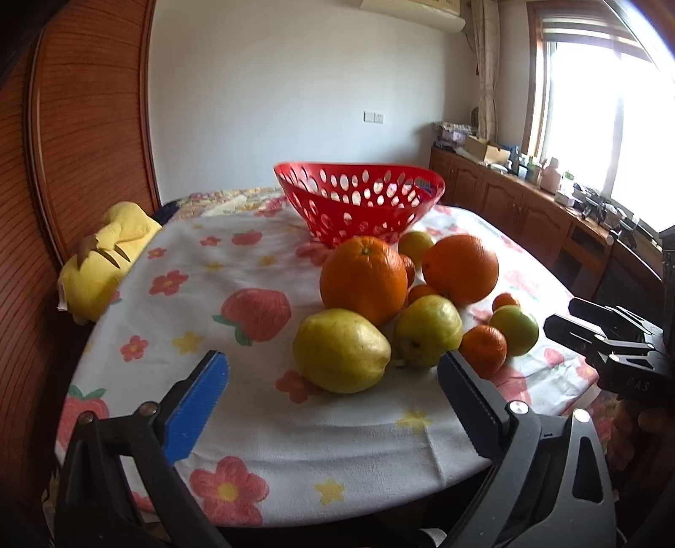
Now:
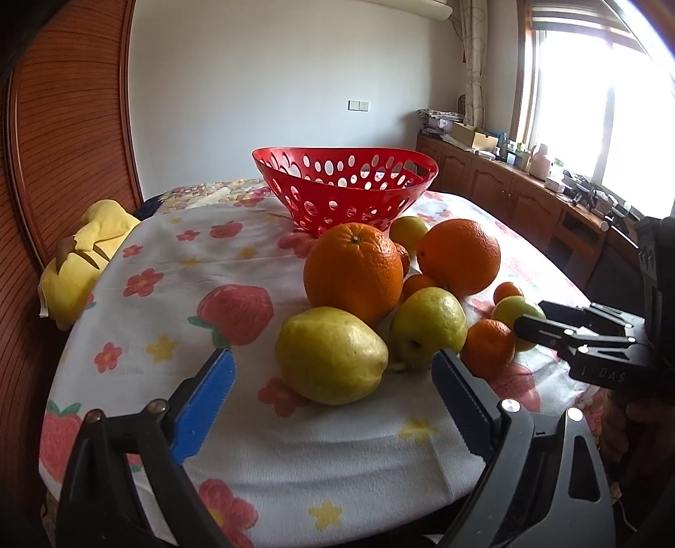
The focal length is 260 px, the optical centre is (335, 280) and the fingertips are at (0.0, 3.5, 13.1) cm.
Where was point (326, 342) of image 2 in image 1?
[338, 337]
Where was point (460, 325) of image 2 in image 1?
[455, 329]
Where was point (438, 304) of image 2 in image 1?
[436, 310]
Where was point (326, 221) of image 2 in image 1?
[341, 233]
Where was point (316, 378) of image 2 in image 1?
[327, 368]
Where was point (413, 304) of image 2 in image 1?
[414, 309]
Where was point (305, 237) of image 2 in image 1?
[321, 247]
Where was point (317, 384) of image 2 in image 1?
[328, 373]
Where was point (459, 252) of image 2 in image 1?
[460, 265]
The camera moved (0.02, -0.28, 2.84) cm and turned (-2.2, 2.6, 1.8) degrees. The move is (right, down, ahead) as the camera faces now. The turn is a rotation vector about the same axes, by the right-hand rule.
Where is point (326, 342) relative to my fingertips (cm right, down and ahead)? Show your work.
Match in image 1: (338, 337)
Lens distortion: small
Without the rotation = (338, 337) rotated by (2.2, -2.6, -1.8) degrees = (328, 327)
Parallax in y = 327 - 342 = -15 px
Pixels from centre = 327 - 280 = 47 px
Depth = (focal length * move down - pixels from centre * move ahead) / parallax = (260 * (-0.28) - 47 * 2.84) / (-15) = (-72.8 - 133.48) / (-15) = -206.28 / (-15) = 13.8 cm
Right of the camera = (x - centre x) * depth / focal length = (326 - 335) * 13.8 / 260 = -0.5 cm
Down from the camera = (y - centre y) * depth / focal length = (342 - 280) * 13.8 / 260 = 3.3 cm
From the fingertips = (right, down, depth) - fingertips = (-0.5, 3.3, 13.8) - (0.0, 3.5, 13.1) = (-0.5, -0.2, 0.7) cm
Would closing now pinch that exact spot? maybe
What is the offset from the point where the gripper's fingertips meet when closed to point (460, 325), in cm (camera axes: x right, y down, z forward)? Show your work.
Match in image 1: (455, 329)
Lens distortion: too large to triangulate
Estimated depth: about 16.3 cm
Right of the camera: about 8.7 cm
Down from the camera: about 3.2 cm
From the fingertips = (right, down, depth) - fingertips = (8.7, 3.2, 16.3) - (0.0, 3.5, 13.1) = (8.7, -0.3, 3.2) cm
Would closing now pinch that exact spot? no
